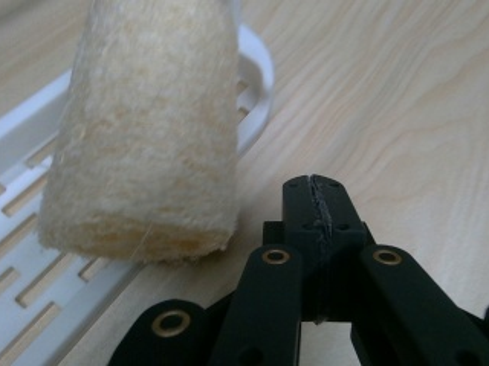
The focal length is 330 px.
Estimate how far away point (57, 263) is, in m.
0.107
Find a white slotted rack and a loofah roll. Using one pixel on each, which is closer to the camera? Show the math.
White slotted rack: pixel (34, 290), depth ~ 10.3 cm
Loofah roll: pixel (138, 205), depth ~ 7.0 cm
Comparison: 7.0 < 10.3
Answer: loofah roll
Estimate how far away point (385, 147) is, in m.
0.143
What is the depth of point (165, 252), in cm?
8.9
